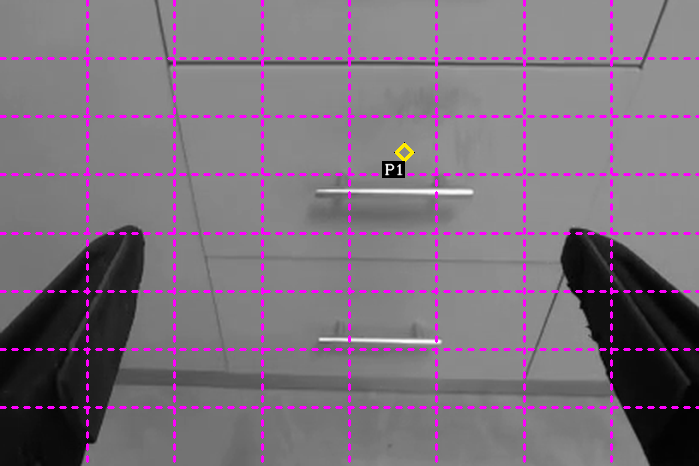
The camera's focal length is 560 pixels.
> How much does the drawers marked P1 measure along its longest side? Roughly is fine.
That's around 0.39 meters.
